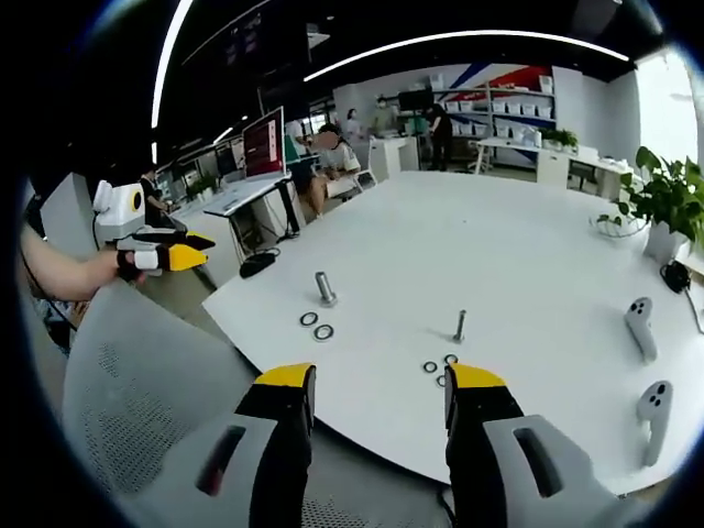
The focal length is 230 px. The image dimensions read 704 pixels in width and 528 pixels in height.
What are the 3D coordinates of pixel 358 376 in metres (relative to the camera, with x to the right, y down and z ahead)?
(-0.017, 0.150, 0.286)

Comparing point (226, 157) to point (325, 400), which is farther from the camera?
point (226, 157)

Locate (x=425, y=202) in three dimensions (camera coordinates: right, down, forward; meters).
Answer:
(0.190, -0.216, 0.777)

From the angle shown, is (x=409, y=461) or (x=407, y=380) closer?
(x=409, y=461)

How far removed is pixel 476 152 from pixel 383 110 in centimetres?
265.1

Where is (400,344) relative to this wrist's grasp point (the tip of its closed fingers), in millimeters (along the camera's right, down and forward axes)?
(32, 60, 192)

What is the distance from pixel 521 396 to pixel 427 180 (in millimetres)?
988

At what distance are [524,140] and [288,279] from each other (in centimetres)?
342.6

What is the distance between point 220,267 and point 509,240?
6.552 ft

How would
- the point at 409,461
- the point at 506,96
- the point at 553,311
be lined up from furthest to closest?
the point at 506,96 → the point at 553,311 → the point at 409,461

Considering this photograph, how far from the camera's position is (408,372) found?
279mm

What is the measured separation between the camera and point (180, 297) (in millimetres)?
1892

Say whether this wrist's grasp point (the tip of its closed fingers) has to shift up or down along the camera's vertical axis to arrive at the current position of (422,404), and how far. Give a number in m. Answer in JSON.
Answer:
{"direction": "down", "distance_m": 0.111}

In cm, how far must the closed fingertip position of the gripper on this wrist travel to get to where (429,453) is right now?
16.5

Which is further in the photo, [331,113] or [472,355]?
[331,113]

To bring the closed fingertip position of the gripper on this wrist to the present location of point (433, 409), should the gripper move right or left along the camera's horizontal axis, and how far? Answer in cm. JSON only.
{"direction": "right", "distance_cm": 6.3}

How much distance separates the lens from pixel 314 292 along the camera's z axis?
0.459m

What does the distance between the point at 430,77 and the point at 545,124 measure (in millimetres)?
3027

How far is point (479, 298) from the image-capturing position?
36.5 centimetres

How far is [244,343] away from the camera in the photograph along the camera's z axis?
0.358 m

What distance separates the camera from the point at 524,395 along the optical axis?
20.8 cm

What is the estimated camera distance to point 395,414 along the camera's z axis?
0.763 feet

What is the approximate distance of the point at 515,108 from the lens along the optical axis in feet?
11.731

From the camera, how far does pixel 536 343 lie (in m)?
0.263

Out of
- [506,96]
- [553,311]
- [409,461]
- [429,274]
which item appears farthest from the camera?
[506,96]

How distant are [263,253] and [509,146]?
2.994 m

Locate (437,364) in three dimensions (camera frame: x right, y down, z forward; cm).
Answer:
(8.8, 13.3, 28.1)
